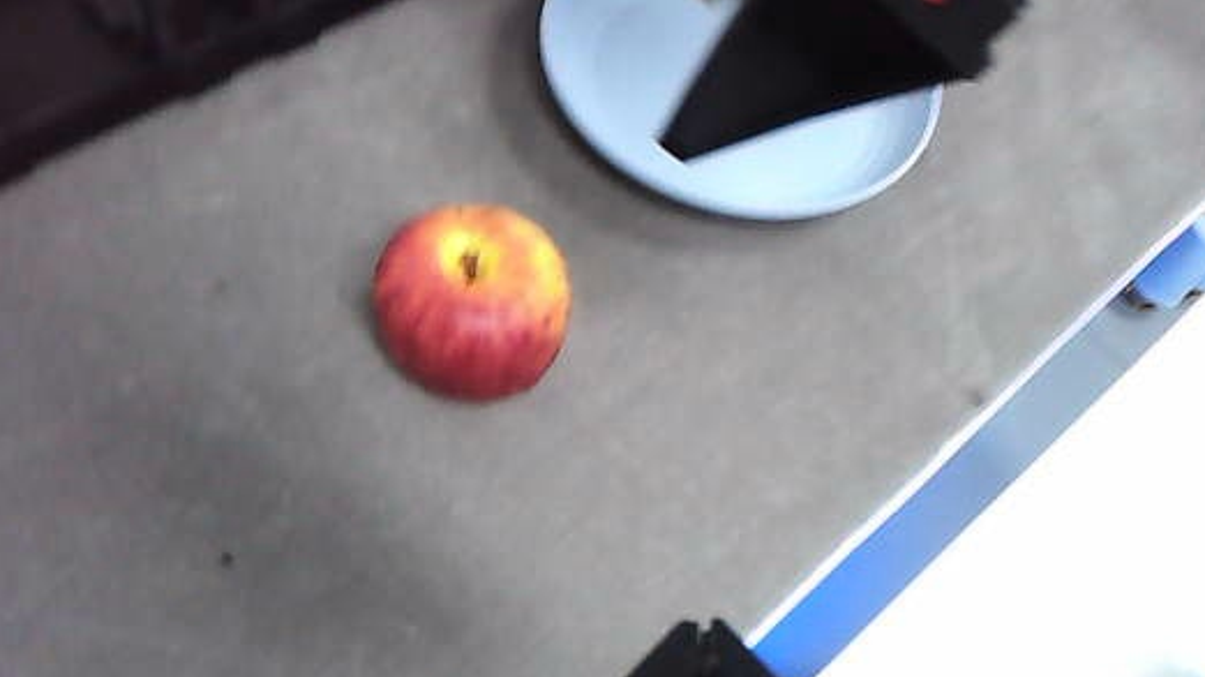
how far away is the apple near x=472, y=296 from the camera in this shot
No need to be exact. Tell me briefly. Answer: 40 cm.
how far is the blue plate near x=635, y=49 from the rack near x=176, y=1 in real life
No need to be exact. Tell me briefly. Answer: 21 cm or so.
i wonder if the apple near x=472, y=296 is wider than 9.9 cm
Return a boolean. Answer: false
